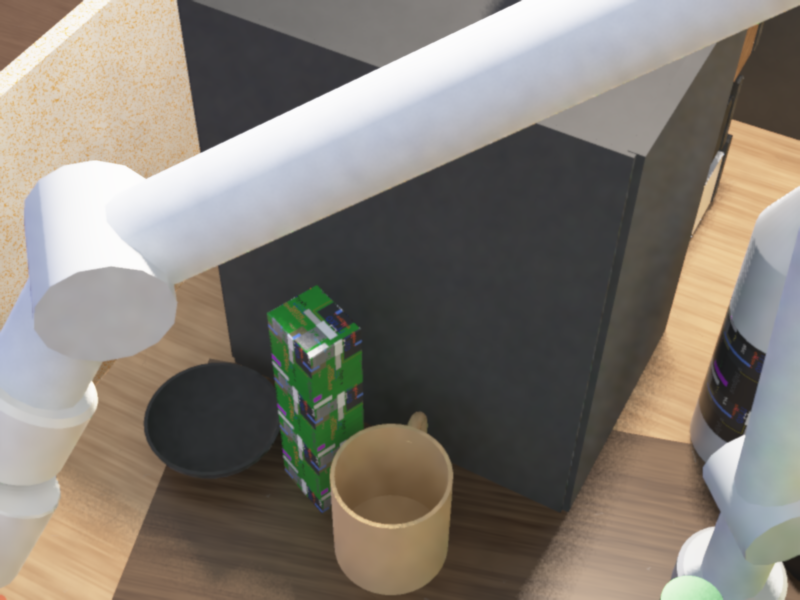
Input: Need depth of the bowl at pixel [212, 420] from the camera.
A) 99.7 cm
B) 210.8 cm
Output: A
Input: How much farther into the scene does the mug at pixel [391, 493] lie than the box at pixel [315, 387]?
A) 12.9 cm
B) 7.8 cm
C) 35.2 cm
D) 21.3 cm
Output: A
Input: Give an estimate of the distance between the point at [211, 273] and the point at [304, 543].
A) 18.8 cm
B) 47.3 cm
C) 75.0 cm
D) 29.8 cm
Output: D
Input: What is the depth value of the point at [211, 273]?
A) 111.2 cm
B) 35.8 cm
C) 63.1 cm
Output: A
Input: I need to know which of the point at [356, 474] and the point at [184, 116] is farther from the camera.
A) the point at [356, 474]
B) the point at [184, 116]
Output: B
